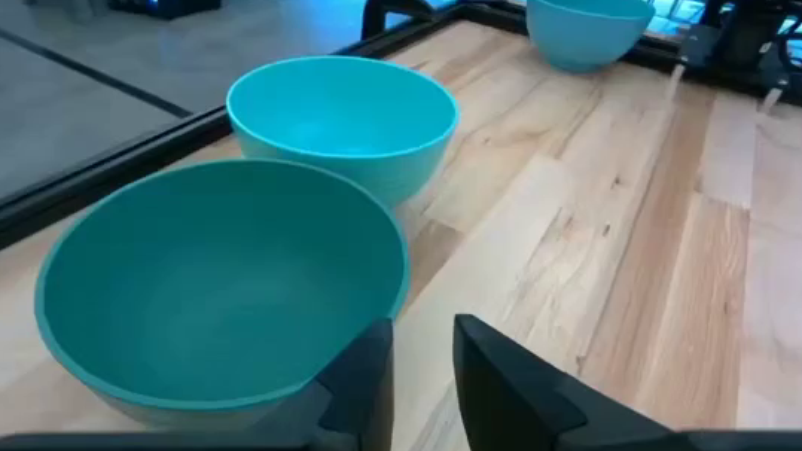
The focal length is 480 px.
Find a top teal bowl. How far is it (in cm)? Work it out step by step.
Position in the image: (588, 20)
Endpoints: (527, 20), (639, 37)
Size in pixels = √((639 - 527)² + (37 - 20)²) = 113 px
Physical size ≈ 13.2 cm
Distance = focal length × physical size / size in pixels = 480 × 13.2 / 113 = 56.1 cm
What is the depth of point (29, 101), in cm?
218.2
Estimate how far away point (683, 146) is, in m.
0.47
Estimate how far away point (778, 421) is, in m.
0.24
